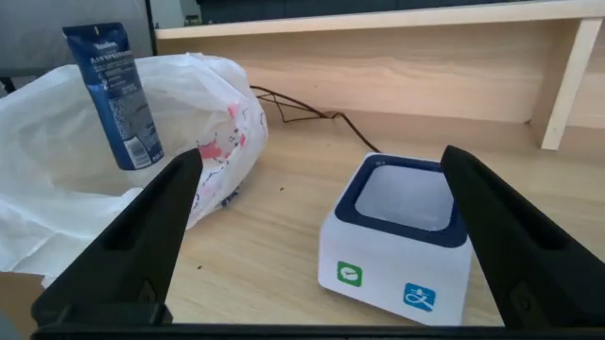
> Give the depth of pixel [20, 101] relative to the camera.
It's 0.318 meters away.
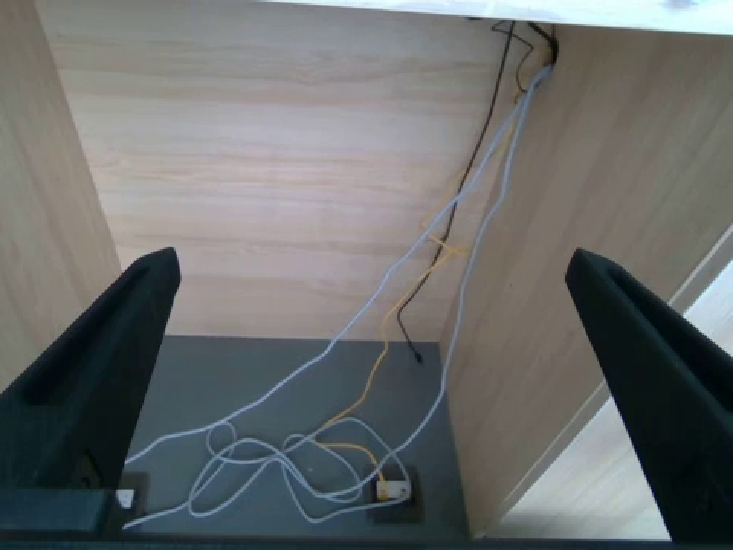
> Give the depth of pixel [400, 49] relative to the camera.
It's 0.757 meters away.
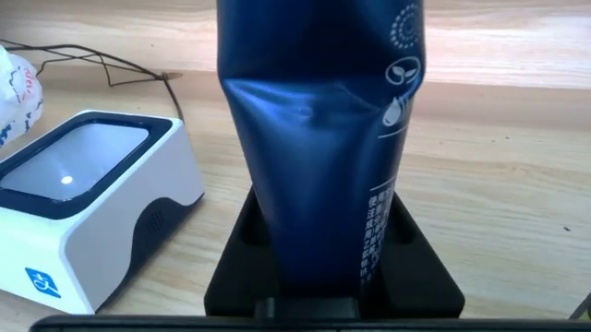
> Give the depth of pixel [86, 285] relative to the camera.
It's 0.145 meters away.
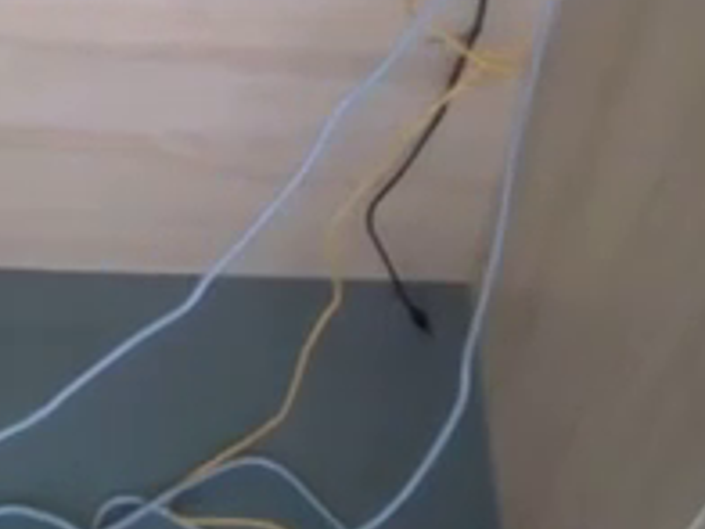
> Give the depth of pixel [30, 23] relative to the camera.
It's 0.964 meters away.
